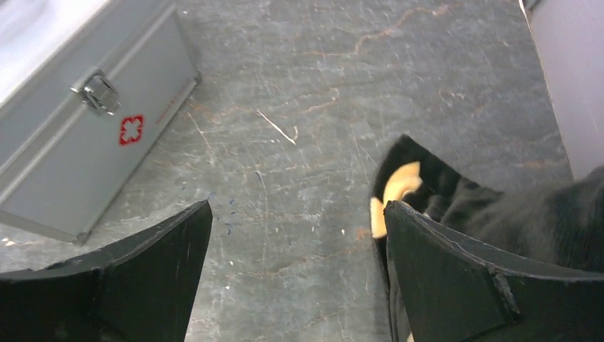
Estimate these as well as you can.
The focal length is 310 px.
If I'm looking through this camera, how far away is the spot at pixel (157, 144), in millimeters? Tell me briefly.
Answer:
The camera is separated from the spot at pixel (157, 144) by 374 mm.
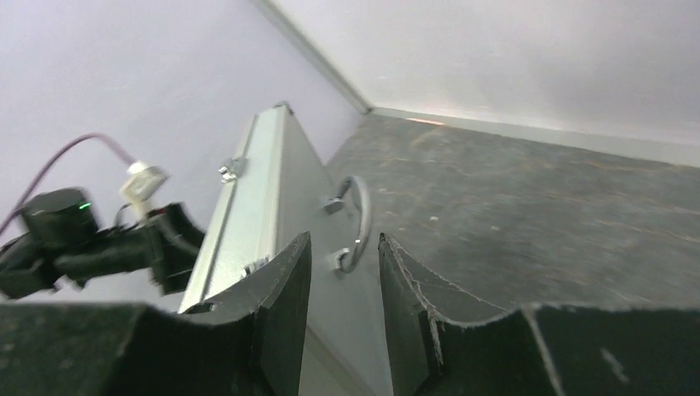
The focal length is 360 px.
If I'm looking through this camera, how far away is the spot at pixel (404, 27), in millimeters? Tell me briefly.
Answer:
The camera is separated from the spot at pixel (404, 27) by 512 mm.
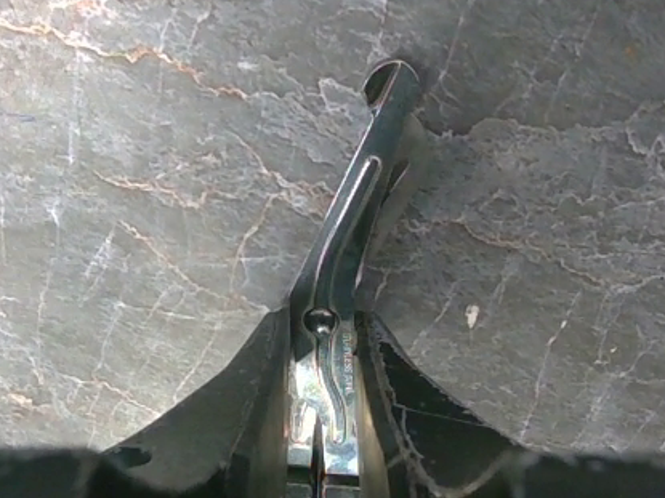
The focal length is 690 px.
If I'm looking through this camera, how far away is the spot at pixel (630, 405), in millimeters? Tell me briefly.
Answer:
The camera is separated from the spot at pixel (630, 405) by 162 mm.
